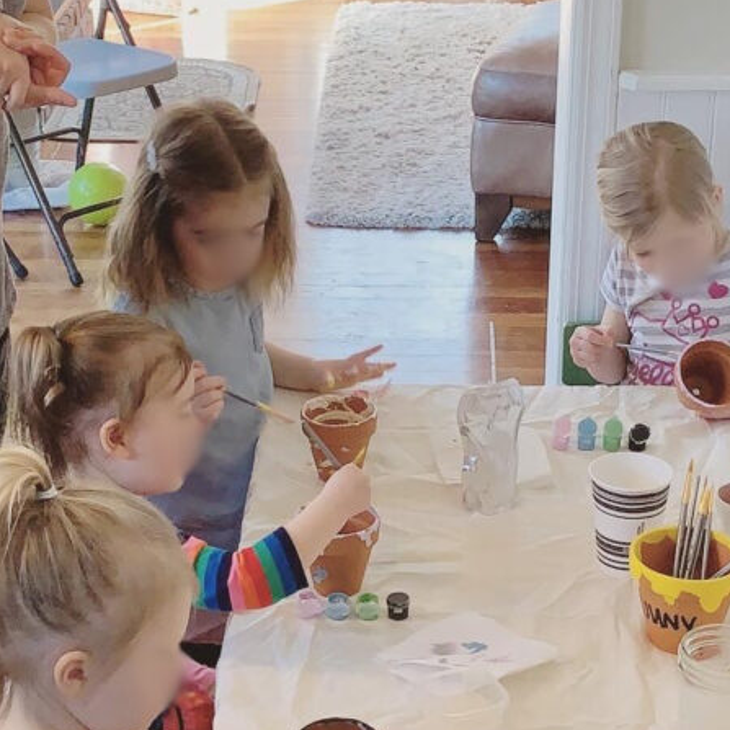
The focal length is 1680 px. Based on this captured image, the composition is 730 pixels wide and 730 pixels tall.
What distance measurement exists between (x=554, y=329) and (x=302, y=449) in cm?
97

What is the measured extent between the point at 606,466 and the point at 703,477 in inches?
4.3

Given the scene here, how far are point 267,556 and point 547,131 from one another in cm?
267

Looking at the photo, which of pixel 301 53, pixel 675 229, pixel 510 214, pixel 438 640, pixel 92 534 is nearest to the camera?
pixel 92 534

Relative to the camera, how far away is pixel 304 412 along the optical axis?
6.58 ft

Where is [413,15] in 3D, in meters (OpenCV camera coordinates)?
(0.19, -1.34, 6.38)

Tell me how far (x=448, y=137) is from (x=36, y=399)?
3480mm

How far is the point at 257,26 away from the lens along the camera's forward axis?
6.27 meters

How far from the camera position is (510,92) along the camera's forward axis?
419 centimetres

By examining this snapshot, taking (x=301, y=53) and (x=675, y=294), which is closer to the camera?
(x=675, y=294)

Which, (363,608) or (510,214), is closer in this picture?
(363,608)

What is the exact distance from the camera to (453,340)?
12.6ft

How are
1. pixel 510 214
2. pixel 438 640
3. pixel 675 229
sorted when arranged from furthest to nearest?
pixel 510 214, pixel 675 229, pixel 438 640

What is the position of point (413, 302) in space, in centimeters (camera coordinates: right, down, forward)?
(12, -15, 404)

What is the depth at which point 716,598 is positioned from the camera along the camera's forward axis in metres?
1.62

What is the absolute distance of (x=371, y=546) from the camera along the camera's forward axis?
1.81 m

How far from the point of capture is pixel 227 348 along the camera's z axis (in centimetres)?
216

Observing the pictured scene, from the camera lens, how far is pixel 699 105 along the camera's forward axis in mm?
2625

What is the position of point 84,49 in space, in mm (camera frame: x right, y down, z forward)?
(-723, -816, 4375)

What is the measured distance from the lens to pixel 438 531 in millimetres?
1889

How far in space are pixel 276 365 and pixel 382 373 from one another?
15cm

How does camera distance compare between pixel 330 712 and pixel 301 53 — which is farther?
pixel 301 53

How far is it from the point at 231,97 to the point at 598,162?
3078 mm
